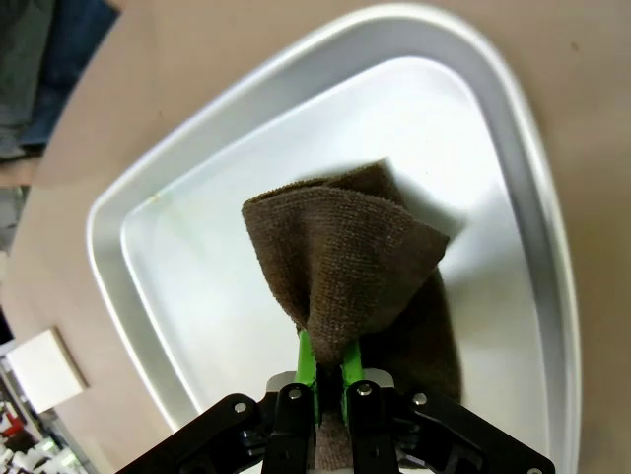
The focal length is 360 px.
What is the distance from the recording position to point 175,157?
0.641ft

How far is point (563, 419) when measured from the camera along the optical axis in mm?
137

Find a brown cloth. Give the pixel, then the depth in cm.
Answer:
[345, 258], 12.0 cm

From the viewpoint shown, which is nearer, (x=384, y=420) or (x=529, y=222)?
(x=384, y=420)

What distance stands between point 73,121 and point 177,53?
15.8 cm

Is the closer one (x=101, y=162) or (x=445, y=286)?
(x=445, y=286)

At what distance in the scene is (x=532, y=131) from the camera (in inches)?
4.23

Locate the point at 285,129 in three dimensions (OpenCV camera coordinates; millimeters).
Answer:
(-15, -56, 169)

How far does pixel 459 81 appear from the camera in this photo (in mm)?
123

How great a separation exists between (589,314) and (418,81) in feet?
0.415

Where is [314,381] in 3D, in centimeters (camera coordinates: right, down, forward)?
(-0.1, 4.2, 10.6)

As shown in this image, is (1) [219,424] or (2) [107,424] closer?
(1) [219,424]

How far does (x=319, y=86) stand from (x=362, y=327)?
0.350 ft

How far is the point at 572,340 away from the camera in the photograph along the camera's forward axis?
0.374ft

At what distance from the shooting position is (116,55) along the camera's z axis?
216 mm

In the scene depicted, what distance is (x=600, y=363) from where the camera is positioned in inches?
4.96

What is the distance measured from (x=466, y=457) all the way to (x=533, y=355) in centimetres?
9.4

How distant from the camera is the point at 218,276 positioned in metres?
0.221
